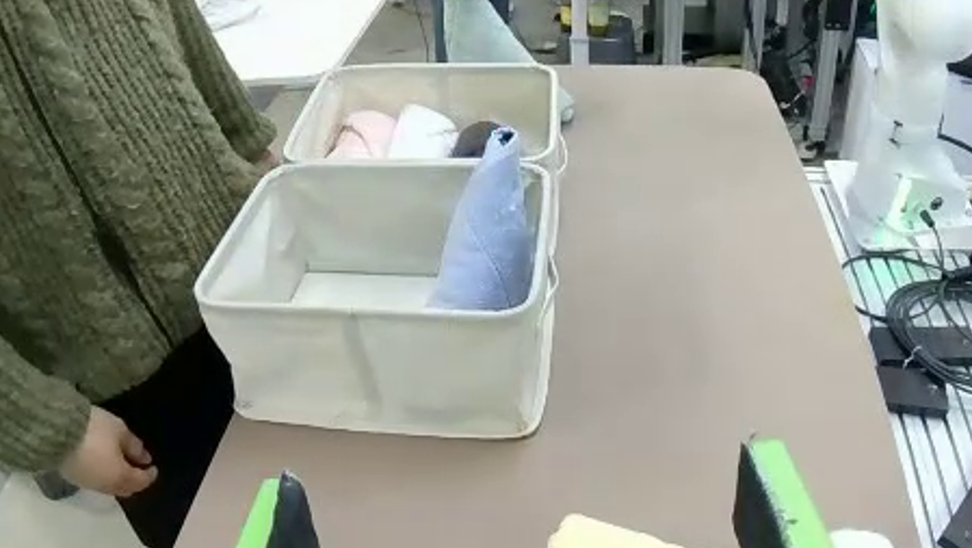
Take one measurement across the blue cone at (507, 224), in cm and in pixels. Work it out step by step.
Physical span ≈ 7.3 cm
Edges: (456, 212), (536, 232)
Span in the image = sqrt((536 - 456)^2 + (232 - 212)^2) = 82 px
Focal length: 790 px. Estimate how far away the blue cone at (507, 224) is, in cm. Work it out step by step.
Depth = focal length * physical span / span in the image = 790 * 7.3 / 82 = 70.3 cm
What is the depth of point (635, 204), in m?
0.903
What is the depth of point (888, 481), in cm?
56.3
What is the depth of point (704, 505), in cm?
57.5
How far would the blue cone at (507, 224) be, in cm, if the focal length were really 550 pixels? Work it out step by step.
Depth = focal length * physical span / span in the image = 550 * 7.3 / 82 = 49.0 cm
